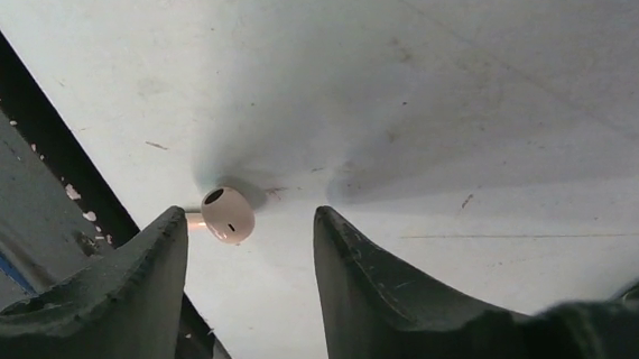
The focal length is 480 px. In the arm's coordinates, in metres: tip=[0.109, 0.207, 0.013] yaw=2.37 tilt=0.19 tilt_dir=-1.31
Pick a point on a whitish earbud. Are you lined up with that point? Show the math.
Whitish earbud: at (224, 217)
Where the gripper would land: (253, 190)
Error right in the image: about -0.007 m
Error up in the image: about -0.006 m
Image right, in the arm's axes = (cos(yaw), sin(yaw)) = (cos(2.37), sin(2.37)) = (-0.717, 0.697)
Image up, in the arm's axes = (-sin(yaw), cos(yaw)) = (-0.697, -0.717)
Move = error right * image right + error up * image up = -0.007 * (-0.717, 0.697) + (-0.006) * (-0.697, -0.717) = (0.009, -0.001) m
New position = tip + move = (0.109, 0.207) + (0.009, -0.001) = (0.118, 0.206) m
Length of the move = sqrt(0.009^2 + (-0.001)^2) = 0.009 m
Lined up (within 0.02 m)? 0.009 < 0.02, so yes
